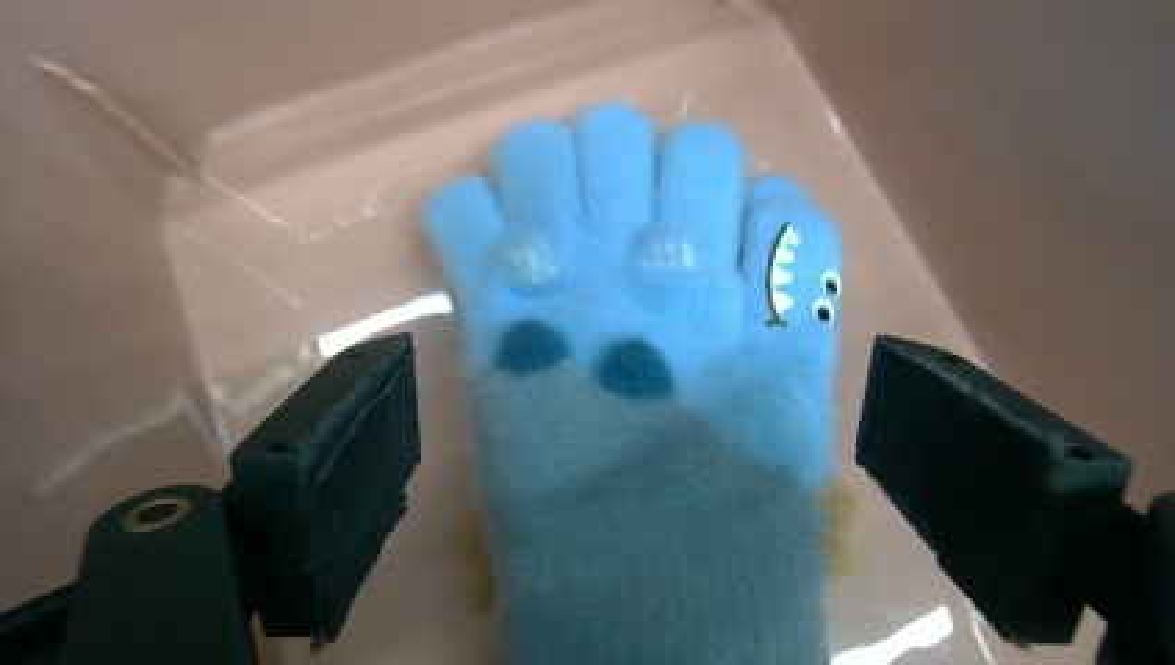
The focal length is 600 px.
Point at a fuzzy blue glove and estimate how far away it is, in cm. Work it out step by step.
Location: (638, 278)
Opposite edges: (469, 383), (832, 383)
Size in the image = 832 - 469 = 363 px
True size ≈ 7.8 cm
Distance from the camera = focal length · true size / size in the image = 600 · 7.8 / 363 = 12.9 cm
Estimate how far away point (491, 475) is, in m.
0.103
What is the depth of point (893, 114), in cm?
15.3
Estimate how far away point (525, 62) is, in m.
0.165
